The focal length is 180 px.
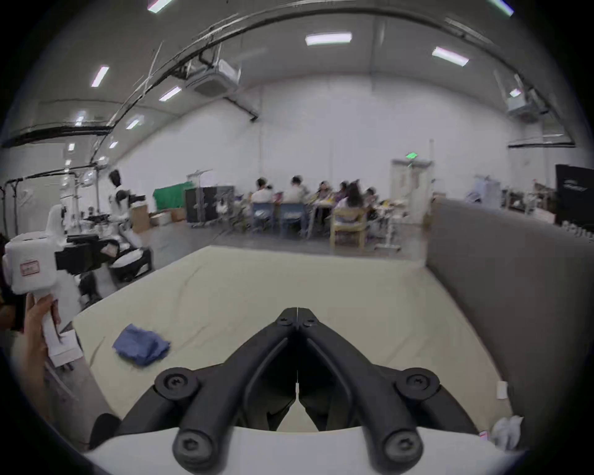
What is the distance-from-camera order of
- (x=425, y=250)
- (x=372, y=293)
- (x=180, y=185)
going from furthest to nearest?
1. (x=180, y=185)
2. (x=425, y=250)
3. (x=372, y=293)

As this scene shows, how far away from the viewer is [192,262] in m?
1.271

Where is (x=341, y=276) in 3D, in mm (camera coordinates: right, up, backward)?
(279, -241, -1070)

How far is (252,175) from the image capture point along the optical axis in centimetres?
640.6

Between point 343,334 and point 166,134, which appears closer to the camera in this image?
point 343,334

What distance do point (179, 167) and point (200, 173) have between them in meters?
1.686

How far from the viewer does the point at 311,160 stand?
5720mm

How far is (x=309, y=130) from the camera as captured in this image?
17.800 ft

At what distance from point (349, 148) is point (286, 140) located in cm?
225.5

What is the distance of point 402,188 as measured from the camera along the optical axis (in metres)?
5.286

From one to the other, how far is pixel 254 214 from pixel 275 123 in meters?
4.126

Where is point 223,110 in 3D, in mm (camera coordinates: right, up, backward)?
(-3174, 5492, -5905)

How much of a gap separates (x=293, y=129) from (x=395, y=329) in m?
6.554

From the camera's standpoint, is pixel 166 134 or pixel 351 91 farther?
pixel 166 134

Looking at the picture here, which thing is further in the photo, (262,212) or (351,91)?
(351,91)

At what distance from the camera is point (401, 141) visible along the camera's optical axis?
15.509 feet

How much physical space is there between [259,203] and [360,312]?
326.1cm

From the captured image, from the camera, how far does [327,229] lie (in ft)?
14.747

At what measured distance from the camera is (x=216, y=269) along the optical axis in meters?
1.157

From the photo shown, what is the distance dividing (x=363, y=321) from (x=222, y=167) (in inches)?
299.82

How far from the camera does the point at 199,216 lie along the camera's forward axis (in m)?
4.955

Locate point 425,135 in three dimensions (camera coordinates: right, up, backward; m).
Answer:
(4.489, 3.578, -4.371)

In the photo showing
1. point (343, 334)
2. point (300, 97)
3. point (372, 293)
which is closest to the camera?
point (343, 334)
